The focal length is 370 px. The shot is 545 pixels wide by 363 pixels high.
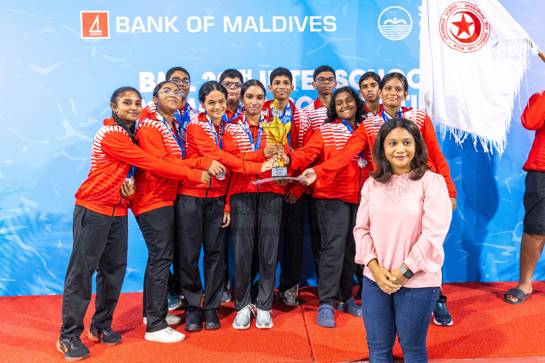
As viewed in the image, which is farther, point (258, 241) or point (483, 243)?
point (483, 243)

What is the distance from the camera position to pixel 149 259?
9.15ft

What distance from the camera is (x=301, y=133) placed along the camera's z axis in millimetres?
3373

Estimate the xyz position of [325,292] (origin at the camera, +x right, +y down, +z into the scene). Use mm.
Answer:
(426, 903, 3016)

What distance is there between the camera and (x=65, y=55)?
3.69 m

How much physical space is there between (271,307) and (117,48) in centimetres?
291

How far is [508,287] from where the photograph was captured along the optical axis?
12.4 feet

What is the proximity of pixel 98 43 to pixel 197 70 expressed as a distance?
3.30 feet

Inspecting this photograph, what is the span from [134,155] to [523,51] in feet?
10.7

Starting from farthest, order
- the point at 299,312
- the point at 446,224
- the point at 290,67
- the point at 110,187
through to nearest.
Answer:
1. the point at 290,67
2. the point at 299,312
3. the point at 110,187
4. the point at 446,224

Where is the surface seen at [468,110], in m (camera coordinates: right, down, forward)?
(1.72, -0.63, 3.28)

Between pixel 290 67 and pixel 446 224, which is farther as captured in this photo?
pixel 290 67

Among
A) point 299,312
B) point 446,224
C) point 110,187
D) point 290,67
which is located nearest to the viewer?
point 446,224

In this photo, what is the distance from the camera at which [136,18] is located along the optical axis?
12.2ft

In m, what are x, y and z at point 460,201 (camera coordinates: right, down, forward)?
(1.98, 0.21, 3.92)

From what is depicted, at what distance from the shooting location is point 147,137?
2.74 m

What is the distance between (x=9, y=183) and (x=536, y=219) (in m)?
5.02

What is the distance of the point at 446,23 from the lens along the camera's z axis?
3.27 m

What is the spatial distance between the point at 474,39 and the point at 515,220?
6.46 ft

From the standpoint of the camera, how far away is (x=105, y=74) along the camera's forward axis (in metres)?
3.72

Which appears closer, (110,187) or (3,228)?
(110,187)

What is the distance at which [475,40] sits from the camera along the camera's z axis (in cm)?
326

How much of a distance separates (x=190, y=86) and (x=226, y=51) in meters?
0.52
